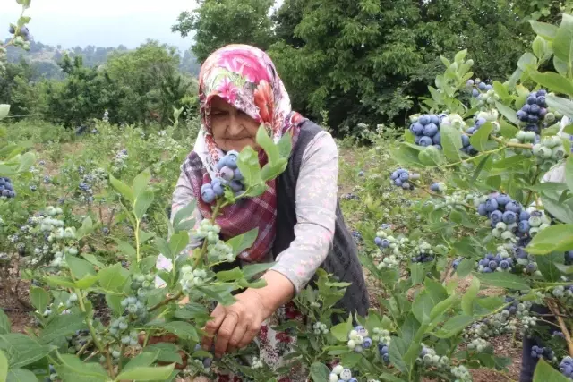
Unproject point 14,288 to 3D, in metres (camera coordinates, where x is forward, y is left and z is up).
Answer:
(3.77, 1.90, -0.68)

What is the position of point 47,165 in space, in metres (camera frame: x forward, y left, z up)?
(9.01, 4.00, 0.42)

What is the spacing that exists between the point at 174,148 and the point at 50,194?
101 cm

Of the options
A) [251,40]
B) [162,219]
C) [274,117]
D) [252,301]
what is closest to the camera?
[252,301]

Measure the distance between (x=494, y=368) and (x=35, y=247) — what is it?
272 cm

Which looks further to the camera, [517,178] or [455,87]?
[455,87]

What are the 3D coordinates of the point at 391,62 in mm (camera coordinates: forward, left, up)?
(15664, -3064, 3754)

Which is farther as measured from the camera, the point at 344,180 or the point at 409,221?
the point at 344,180

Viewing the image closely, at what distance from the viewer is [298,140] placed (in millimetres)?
1551

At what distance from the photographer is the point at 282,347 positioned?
174 centimetres

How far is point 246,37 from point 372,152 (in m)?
21.0

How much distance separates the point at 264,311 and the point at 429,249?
536 millimetres

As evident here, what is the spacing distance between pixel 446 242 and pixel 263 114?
63 cm

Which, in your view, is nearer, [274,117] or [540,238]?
[540,238]

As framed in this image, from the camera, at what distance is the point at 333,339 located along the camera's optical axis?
4.24 feet

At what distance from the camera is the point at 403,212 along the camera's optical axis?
11.0ft

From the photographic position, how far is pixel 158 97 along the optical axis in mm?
24578

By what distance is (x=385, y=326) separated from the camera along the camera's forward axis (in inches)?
43.3

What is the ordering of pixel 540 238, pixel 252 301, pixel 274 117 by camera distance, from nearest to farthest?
pixel 540 238 → pixel 252 301 → pixel 274 117

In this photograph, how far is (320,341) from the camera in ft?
4.60

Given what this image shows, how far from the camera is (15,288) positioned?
3.49m

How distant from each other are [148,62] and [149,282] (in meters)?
42.6

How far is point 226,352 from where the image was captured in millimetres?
1149
